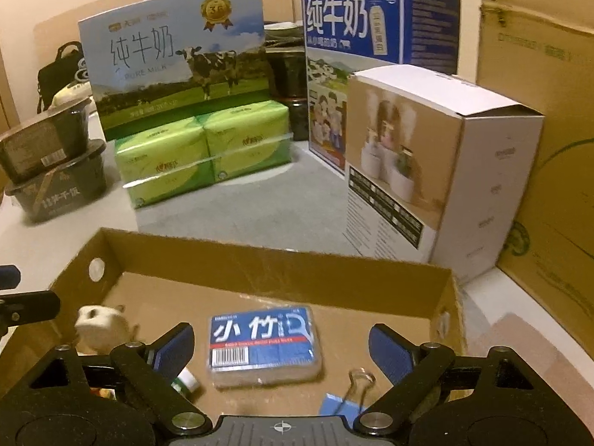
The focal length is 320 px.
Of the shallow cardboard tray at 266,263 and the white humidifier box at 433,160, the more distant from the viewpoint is the shallow cardboard tray.
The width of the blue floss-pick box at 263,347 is 7.9 cm.
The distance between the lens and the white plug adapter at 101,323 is 21.8 cm.
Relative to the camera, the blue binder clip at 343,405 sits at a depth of 19.3 cm.
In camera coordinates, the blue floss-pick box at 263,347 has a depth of 21.9 cm.
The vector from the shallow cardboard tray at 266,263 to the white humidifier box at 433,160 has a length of 15.1 cm.
